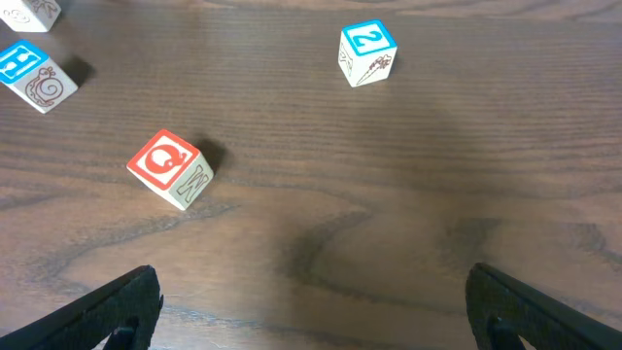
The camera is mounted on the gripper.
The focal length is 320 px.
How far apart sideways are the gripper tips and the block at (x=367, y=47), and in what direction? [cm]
right 3.9 centimeters
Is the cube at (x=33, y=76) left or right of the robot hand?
left
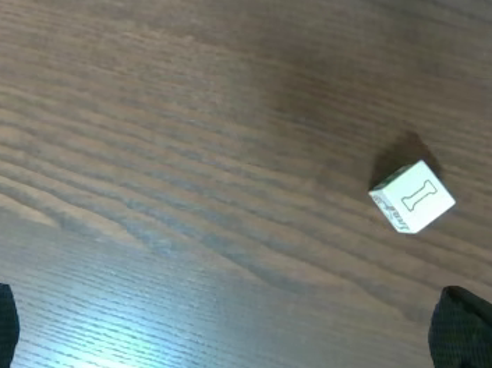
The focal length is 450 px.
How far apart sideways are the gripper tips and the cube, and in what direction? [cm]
right 10.9 centimeters
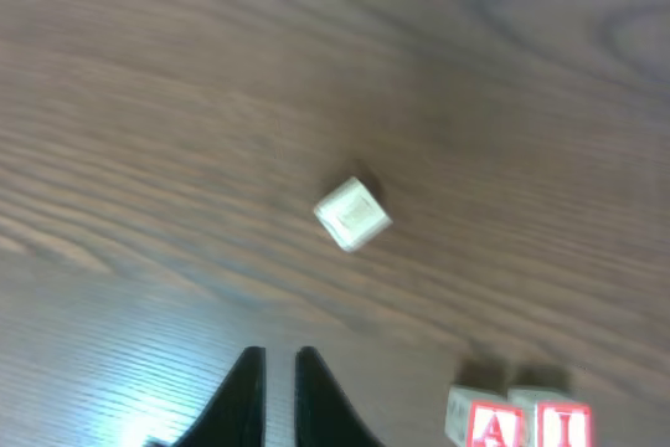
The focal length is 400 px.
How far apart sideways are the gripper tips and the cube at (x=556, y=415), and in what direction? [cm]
right 15.9 centimeters
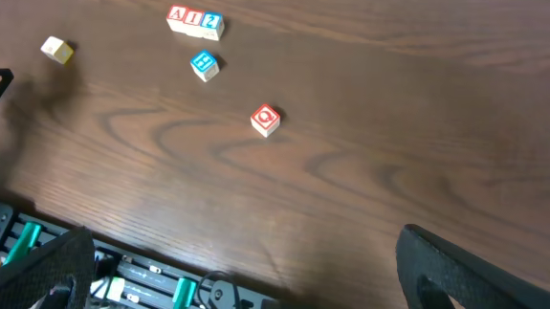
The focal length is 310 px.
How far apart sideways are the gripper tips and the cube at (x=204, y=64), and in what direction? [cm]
left 5.9 centimeters
